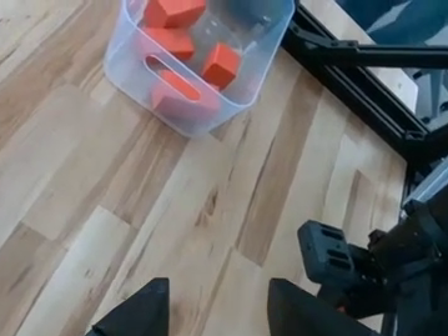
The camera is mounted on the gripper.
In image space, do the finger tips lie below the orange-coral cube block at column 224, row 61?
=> yes
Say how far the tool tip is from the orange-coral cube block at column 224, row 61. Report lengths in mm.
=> 383 mm
